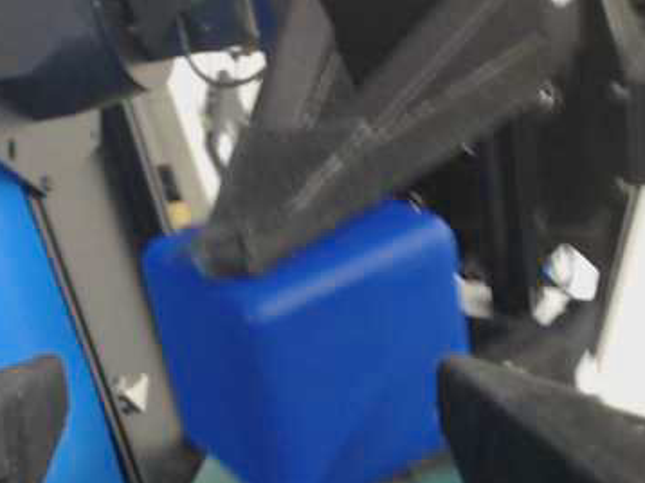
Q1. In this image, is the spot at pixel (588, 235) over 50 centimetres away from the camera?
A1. No

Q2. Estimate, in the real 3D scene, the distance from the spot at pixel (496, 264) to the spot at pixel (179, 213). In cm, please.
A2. Just about 87.2 centimetres.

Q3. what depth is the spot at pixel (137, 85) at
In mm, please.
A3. Estimated at 642 millimetres.

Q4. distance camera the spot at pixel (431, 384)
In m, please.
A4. Somewhere near 0.190 metres.

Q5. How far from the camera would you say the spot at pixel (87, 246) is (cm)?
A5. Approximately 74.7 centimetres.

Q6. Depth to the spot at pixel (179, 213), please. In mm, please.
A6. 1114 millimetres from the camera.

